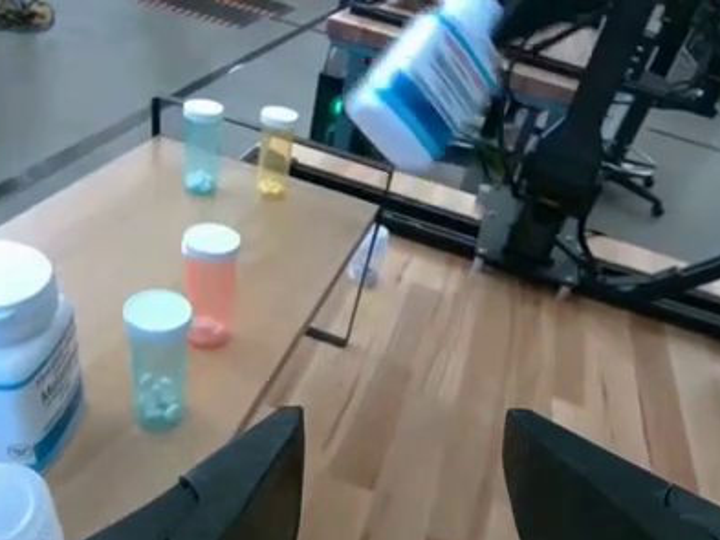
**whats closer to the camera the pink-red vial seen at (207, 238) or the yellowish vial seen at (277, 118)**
the pink-red vial

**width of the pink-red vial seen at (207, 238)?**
1.0 in

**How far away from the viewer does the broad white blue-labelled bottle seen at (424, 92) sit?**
12.3 in

